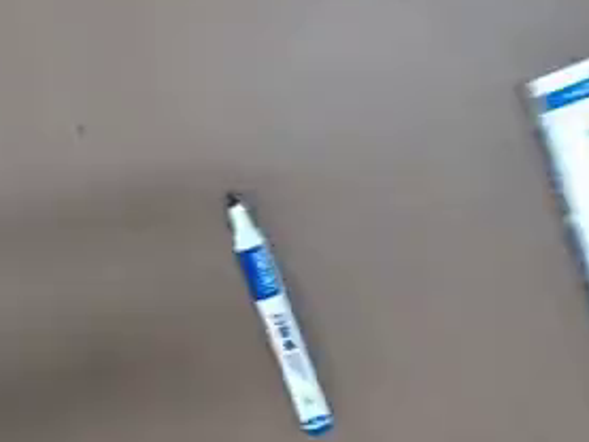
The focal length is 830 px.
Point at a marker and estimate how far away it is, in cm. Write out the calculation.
Pixel: (249, 243)
Edge pixels: (231, 193), (321, 432)
Apparent span = sqrt((321 - 231)^2 + (432 - 193)^2) = 255 px
Real span: about 13.6 cm
Depth = focal length * real span / apparent span = 830 * 13.6 / 255 = 44.3 cm
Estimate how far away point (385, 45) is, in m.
0.421
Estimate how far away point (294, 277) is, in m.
0.439
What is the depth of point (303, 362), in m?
0.432
